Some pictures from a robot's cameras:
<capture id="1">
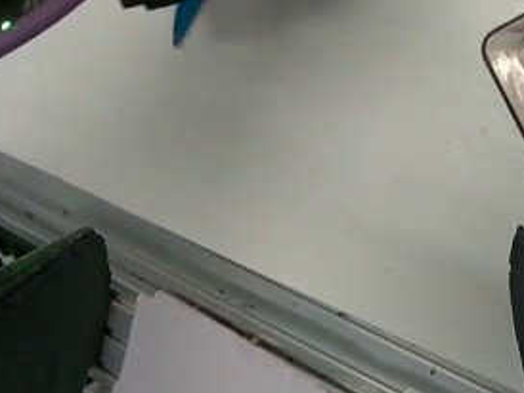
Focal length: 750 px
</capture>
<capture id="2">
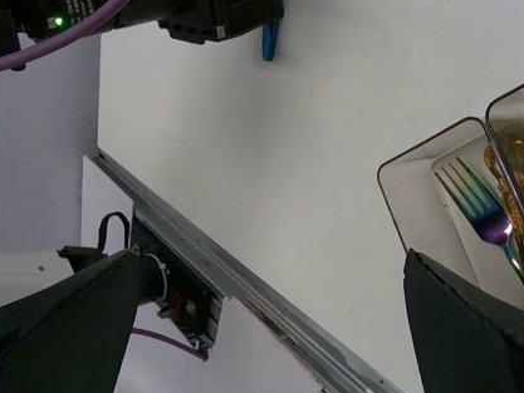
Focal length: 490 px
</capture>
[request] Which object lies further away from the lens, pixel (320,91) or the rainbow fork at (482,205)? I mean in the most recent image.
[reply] The farther one is pixel (320,91).
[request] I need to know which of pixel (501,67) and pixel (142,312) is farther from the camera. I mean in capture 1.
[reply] The farther one is pixel (142,312).
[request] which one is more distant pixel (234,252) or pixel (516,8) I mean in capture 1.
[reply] Pixel (234,252), it's more distant.
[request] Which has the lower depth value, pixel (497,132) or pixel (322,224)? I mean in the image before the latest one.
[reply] pixel (497,132)
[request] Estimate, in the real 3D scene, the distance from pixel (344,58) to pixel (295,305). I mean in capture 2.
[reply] I'd say 23.7 cm.
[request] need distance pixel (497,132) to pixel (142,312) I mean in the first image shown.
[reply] I'd say 28.7 cm.
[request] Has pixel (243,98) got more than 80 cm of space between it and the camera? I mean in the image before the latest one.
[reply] No.
